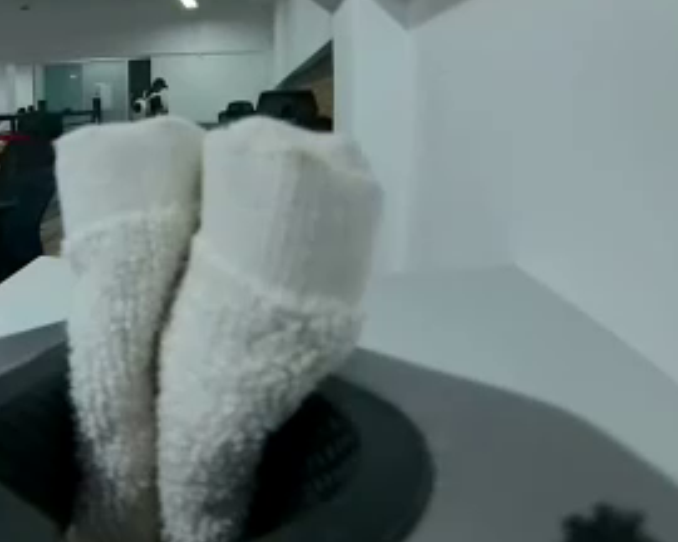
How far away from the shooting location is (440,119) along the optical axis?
1.10 m

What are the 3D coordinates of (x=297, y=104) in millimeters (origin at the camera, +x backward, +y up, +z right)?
(-1899, 859, -177)

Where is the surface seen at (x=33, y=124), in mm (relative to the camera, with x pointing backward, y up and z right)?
(-1306, 626, -1416)

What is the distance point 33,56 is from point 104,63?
39.80 inches

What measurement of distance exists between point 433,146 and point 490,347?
74.6 centimetres

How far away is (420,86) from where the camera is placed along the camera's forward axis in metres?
1.18

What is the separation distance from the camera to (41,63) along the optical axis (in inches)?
132.77

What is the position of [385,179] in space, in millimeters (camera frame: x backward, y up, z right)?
(-1350, 303, 167)

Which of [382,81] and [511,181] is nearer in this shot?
[511,181]

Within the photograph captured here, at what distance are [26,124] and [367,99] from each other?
159.2 cm

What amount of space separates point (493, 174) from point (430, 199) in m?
0.34

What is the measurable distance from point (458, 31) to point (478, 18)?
0.10 meters

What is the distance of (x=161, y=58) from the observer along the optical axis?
13.517 feet

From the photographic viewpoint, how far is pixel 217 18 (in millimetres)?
4057

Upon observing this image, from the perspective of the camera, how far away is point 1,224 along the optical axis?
1037 millimetres

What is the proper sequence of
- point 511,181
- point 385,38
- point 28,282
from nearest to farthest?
1. point 28,282
2. point 511,181
3. point 385,38

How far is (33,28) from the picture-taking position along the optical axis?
10.018 feet

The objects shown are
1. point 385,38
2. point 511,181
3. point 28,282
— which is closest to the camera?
point 28,282

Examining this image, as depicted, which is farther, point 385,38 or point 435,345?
point 385,38

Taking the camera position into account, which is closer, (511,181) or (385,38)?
(511,181)

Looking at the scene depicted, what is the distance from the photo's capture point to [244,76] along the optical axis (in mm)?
4590

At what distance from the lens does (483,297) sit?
73.4 cm

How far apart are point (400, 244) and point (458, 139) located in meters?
0.49
